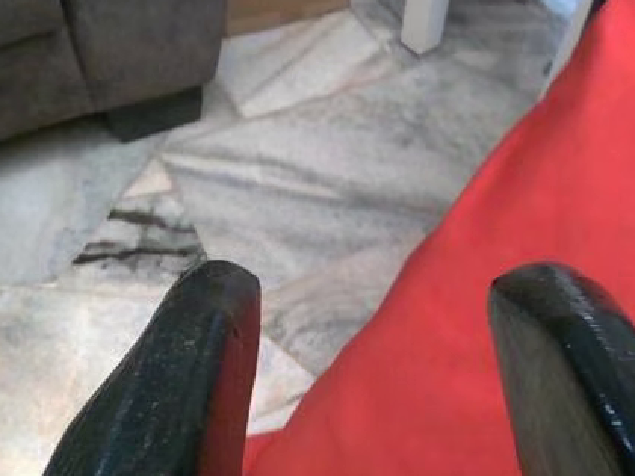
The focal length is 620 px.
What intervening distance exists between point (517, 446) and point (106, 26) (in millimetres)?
738

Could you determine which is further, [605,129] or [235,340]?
[605,129]

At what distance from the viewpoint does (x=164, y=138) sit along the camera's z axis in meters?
0.894

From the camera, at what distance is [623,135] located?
0.351m

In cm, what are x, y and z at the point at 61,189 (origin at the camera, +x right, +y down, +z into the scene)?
(-34.6, -6.5, 83.6)

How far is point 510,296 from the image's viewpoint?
9.5 centimetres

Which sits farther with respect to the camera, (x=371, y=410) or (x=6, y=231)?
(x=6, y=231)

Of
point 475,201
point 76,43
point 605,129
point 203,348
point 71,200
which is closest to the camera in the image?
point 203,348

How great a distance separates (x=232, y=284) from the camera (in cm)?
8.8

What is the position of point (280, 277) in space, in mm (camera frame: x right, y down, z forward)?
(-47, 49, 765)

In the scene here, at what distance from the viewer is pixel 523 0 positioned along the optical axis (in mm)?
1112

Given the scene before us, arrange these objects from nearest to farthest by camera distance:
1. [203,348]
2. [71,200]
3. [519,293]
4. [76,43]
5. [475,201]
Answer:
[203,348] → [519,293] → [475,201] → [76,43] → [71,200]

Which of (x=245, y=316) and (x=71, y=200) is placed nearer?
(x=245, y=316)

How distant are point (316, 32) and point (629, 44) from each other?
737mm

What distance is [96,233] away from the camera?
0.797 metres

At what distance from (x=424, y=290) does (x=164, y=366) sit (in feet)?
1.217

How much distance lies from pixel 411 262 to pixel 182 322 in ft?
1.234

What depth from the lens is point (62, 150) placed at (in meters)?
0.875

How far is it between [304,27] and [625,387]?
3.450 ft

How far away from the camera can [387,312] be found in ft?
1.473

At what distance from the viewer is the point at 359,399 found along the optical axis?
46.0cm

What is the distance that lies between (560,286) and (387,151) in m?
0.815

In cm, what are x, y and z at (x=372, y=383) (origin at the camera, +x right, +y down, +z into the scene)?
(4.0, 10.7, 45.0)
